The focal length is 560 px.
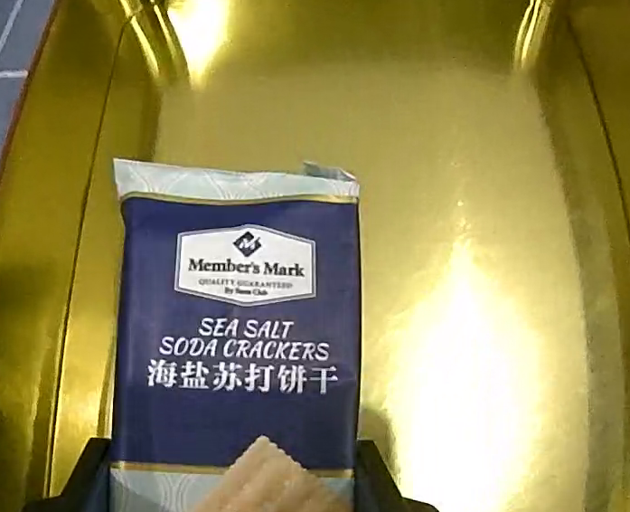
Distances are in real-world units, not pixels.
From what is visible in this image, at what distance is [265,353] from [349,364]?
0.058ft

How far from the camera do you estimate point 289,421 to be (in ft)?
0.351

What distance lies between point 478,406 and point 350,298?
5.4cm

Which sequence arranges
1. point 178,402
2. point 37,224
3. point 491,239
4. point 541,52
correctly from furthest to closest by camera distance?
point 541,52 → point 491,239 → point 37,224 → point 178,402

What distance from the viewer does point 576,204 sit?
16.2 centimetres

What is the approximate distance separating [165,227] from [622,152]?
5.68 inches

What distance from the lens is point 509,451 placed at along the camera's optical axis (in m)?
0.137

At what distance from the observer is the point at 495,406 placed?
142 millimetres

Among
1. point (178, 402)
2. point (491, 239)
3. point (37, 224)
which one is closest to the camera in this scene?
point (178, 402)

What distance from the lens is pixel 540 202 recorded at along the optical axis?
0.535ft

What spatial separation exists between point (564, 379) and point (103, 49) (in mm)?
180

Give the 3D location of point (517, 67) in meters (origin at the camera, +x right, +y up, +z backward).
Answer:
(0.074, 0.068, -0.182)

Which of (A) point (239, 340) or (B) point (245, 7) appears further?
(B) point (245, 7)

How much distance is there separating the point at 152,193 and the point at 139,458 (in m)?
0.057

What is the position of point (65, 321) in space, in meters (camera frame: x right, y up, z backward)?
(-0.072, -0.018, -0.148)

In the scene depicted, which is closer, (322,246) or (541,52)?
(322,246)

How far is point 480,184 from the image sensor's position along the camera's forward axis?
0.166 meters

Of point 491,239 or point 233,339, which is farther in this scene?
point 491,239

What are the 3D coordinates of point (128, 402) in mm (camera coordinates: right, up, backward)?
(-36, -29, -102)

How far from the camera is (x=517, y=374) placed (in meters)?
0.144

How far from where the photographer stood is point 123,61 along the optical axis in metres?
0.184

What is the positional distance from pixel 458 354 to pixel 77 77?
0.141 metres

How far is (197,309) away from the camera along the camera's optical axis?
11.1 cm
